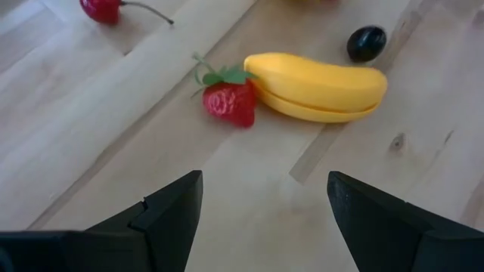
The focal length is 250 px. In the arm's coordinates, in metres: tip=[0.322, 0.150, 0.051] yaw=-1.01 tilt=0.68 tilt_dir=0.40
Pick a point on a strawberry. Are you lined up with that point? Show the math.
Strawberry: pixel (229, 93)
Going straight down, the gripper lands at: (252, 191)
Gap right in the image ≈ -0.017 m
Gap up in the image ≈ 0.050 m
Image right, in the arm's axes = (cos(yaw), sin(yaw)) = (cos(-1.01), sin(-1.01)) = (0.532, -0.847)
Image up, in the arm's axes = (-sin(yaw), cos(yaw)) = (0.847, 0.532)
Move = gap right * image right + gap up * image up = -0.017 * (0.532, -0.847) + 0.050 * (0.847, 0.532) = (0.033, 0.041) m
New position = tip + move = (0.322, 0.150) + (0.033, 0.041) = (0.355, 0.191) m
Length of the move = sqrt(0.033^2 + 0.041^2) = 0.053 m
Lined up (within 0.02 m)? 0.053 >= 0.02, so no
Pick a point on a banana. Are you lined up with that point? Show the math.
Banana: pixel (318, 91)
Going straight down, the gripper lands at: (252, 191)
Gap right in the image ≈ 0.034 m
Gap up in the image ≈ 0.052 m
Image right, in the arm's axes = (cos(yaw), sin(yaw)) = (cos(-1.01), sin(-1.01)) = (0.532, -0.847)
Image up, in the arm's axes = (-sin(yaw), cos(yaw)) = (0.847, 0.532)
Move = gap right * image right + gap up * image up = 0.034 * (0.532, -0.847) + 0.052 * (0.847, 0.532) = (0.062, -0.001) m
New position = tip + move = (0.322, 0.150) + (0.062, -0.001) = (0.384, 0.149) m
Length of the move = sqrt(0.062^2 + (-0.001)^2) = 0.062 m
Lined up (within 0.02 m)? 0.062 >= 0.02, so no
